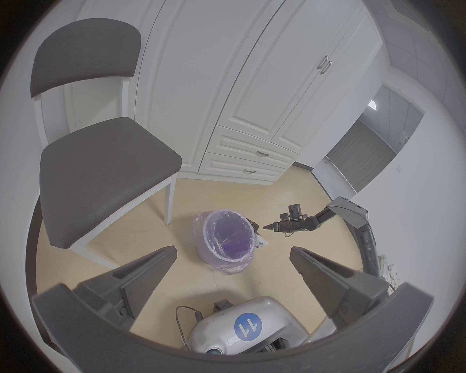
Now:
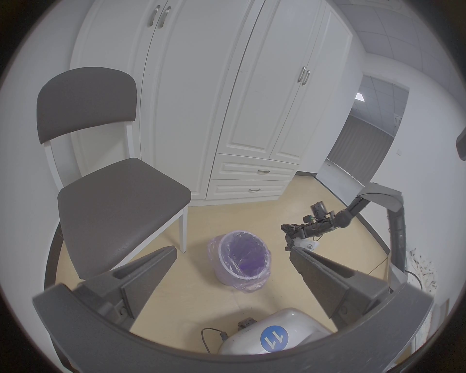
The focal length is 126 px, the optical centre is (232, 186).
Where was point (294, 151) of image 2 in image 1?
[297, 139]
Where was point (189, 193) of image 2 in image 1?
[180, 161]
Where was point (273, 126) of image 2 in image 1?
[281, 108]
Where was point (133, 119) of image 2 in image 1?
[132, 75]
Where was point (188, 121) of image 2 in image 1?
[192, 84]
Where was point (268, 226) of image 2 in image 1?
[256, 210]
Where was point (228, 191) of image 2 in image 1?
[222, 168]
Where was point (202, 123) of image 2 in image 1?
[206, 89]
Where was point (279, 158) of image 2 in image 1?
[281, 143]
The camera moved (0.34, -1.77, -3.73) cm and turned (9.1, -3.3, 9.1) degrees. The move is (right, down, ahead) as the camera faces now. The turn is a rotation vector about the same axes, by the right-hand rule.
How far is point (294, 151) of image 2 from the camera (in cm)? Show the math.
Match in image 1: (297, 139)
Lens distortion: too large to triangulate
Depth ≈ 92.8 cm
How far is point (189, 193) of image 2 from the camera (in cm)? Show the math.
Match in image 1: (180, 161)
Lens distortion: small
Without the rotation = (180, 161) rotated by (-9.1, 3.3, -9.1) degrees = (187, 189)
Parallax in y = 189 − 193 = -4 px, too small to triangulate
Depth ≈ 40.6 cm
